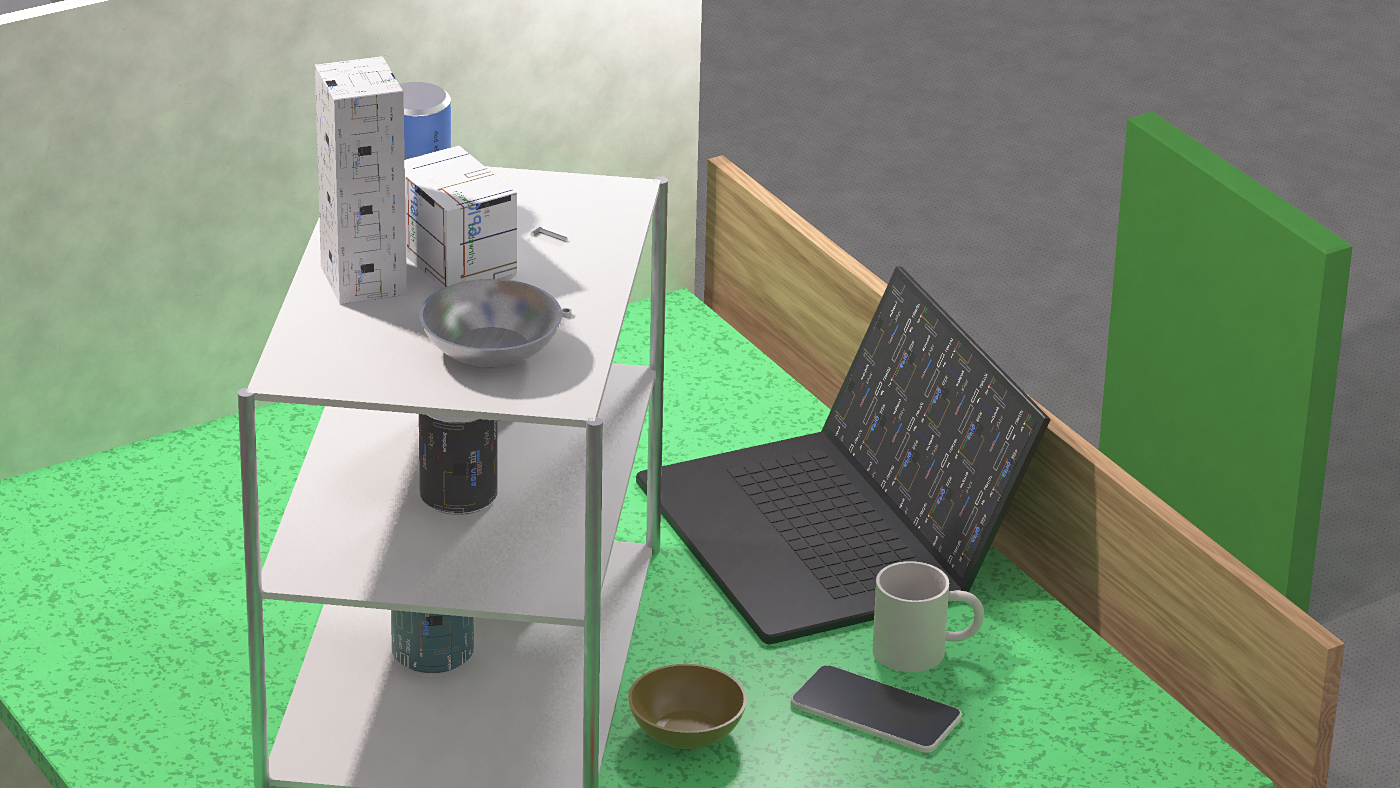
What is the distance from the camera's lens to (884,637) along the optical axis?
4.023m

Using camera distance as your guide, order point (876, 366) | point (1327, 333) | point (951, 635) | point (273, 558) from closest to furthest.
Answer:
point (273, 558) < point (951, 635) < point (876, 366) < point (1327, 333)

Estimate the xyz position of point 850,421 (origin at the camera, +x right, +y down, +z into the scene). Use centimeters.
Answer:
(16.1, 2.9, 435.0)

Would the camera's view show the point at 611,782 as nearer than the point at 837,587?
Yes

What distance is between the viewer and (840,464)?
14.224 feet

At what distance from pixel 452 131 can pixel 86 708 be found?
81.1cm

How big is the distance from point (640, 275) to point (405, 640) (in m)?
0.786

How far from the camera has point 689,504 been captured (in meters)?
4.261

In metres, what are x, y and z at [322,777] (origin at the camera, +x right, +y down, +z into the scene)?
(-0.357, 0.363, 3.846)

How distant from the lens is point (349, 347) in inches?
145.39

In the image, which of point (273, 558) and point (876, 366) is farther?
point (876, 366)

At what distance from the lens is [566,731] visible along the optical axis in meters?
3.918

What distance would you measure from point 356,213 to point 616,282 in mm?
260

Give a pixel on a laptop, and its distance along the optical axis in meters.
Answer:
(864,478), 4.312 meters

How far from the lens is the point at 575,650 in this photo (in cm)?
403.5

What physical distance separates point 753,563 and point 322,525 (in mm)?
535

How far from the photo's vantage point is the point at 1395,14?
24.650 feet

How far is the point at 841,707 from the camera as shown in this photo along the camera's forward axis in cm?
396.2
